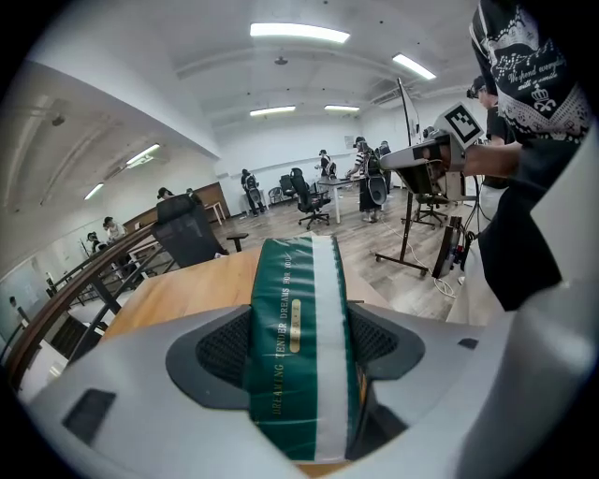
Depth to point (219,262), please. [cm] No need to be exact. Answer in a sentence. From where the picture was taken, point (219,262) is about 60 centimetres away.
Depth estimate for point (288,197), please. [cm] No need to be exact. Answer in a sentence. The z-distance from the camera to point (288,197) is 548 centimetres.
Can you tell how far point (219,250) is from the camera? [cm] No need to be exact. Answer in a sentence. Point (219,250) is at a depth of 126 centimetres.
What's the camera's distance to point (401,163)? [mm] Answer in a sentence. Looking through the camera, point (401,163) is about 188 millimetres away.
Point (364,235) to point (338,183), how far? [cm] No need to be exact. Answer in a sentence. A string stretched from point (364,235) to point (338,183) would measure 105 centimetres.
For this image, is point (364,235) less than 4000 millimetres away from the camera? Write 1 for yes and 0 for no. 1
